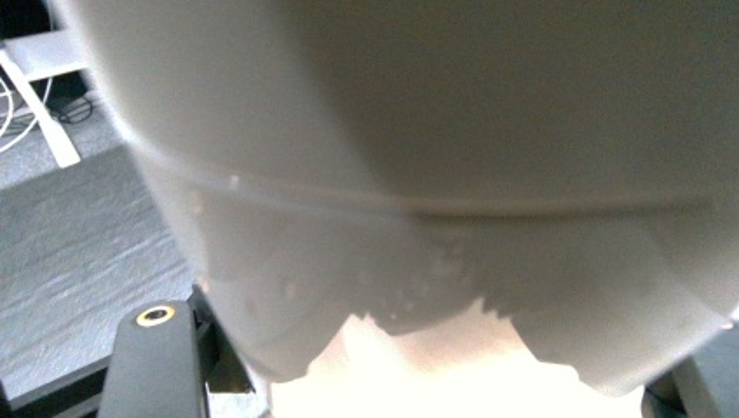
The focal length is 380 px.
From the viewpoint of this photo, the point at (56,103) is 165 cm away.
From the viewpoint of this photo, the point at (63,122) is 166 cm away.
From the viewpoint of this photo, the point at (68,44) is 149 cm away.
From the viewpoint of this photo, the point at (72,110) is 171 cm away.
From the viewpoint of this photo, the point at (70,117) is 169 cm away.
